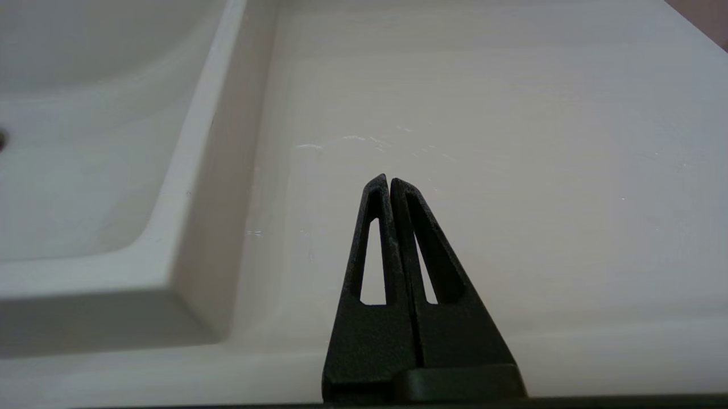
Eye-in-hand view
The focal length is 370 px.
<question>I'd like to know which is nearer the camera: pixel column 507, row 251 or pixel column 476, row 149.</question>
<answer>It's pixel column 507, row 251.</answer>
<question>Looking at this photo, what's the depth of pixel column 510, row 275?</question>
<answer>Depth: 19.8 centimetres.</answer>
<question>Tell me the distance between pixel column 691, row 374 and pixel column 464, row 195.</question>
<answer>Around 13.6 centimetres, point to point.</answer>
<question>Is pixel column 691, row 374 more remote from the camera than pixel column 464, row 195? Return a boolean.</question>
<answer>false</answer>
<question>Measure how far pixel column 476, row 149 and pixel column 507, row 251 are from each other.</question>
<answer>Somewhere around 7.8 centimetres.</answer>
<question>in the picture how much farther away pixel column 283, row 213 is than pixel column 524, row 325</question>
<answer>Looks like 4.5 centimetres.</answer>
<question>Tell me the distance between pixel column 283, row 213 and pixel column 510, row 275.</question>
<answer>The distance is about 13.7 centimetres.</answer>
